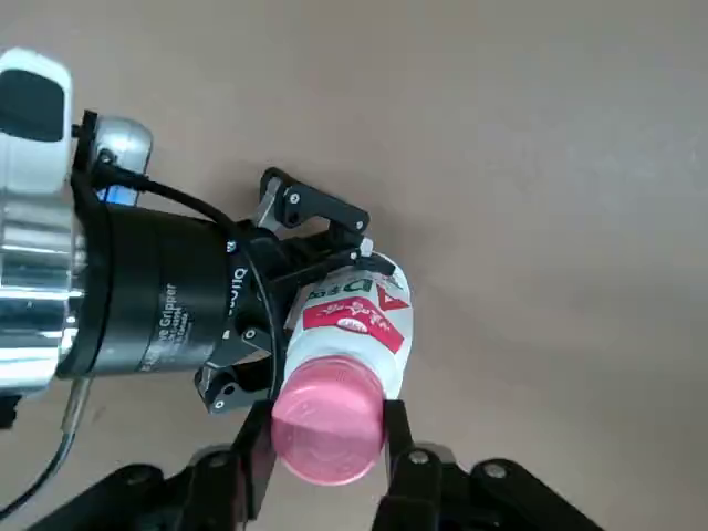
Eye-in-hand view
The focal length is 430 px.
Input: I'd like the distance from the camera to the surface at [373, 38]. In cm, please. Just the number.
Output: 30.3
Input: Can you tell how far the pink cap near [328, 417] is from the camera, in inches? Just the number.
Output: 5.4
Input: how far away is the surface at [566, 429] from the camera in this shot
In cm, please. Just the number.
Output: 35.0
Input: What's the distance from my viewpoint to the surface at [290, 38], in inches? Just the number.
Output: 12.1
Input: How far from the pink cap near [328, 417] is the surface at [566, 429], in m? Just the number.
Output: 0.293
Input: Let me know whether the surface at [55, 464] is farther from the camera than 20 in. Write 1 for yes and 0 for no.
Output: 0
